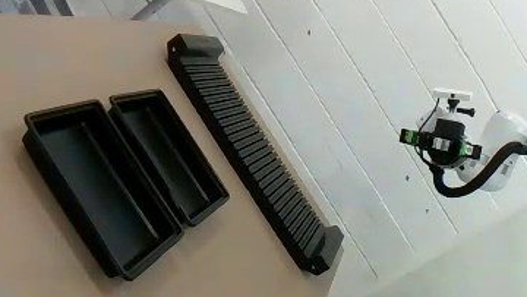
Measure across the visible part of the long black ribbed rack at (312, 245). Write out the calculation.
True size ≈ 47.0 cm
Edges: (182, 36), (330, 266)
Size in pixels = √((330 - 182)² + (266 - 36)²) = 274 px
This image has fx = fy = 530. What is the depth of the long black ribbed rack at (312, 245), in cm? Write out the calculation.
Depth = focal length · true size / size in pixels = 530 · 47.0 / 274 = 90.9 cm
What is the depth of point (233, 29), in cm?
199.0
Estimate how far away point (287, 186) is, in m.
0.978
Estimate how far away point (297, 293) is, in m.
0.837
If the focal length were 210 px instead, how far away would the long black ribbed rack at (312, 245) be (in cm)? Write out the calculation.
Depth = focal length · true size / size in pixels = 210 · 47.0 / 274 = 36.0 cm
